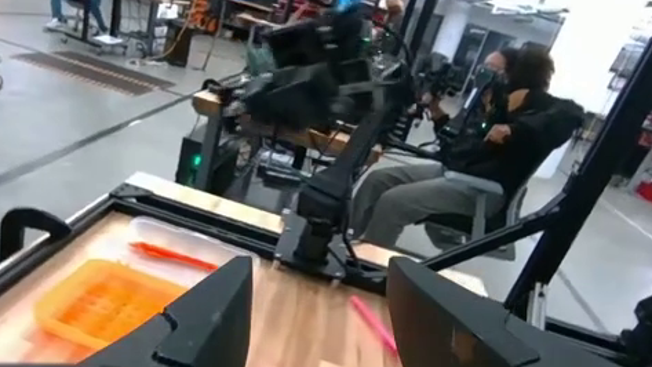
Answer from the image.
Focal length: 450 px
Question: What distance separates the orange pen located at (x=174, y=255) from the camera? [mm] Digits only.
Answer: 707

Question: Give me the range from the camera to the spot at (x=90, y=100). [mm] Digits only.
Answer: 4110

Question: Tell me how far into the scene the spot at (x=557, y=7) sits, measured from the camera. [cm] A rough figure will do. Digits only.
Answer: 493

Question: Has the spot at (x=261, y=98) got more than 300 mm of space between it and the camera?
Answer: yes

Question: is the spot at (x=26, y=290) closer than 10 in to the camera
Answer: no

